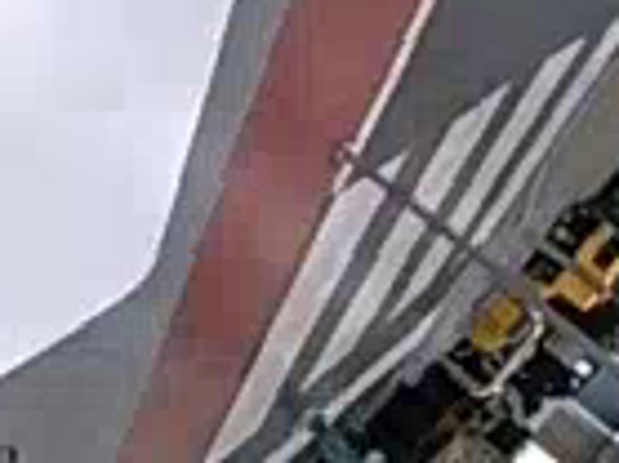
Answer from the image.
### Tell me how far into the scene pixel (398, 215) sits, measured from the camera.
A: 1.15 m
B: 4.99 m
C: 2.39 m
B

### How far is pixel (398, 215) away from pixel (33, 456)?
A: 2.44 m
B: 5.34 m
A

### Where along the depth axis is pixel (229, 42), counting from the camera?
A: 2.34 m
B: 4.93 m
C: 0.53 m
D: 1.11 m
A

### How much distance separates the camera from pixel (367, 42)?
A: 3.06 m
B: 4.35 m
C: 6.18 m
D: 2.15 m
A

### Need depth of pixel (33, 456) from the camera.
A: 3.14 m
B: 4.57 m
A

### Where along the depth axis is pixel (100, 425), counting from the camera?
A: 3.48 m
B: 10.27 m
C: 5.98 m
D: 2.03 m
A

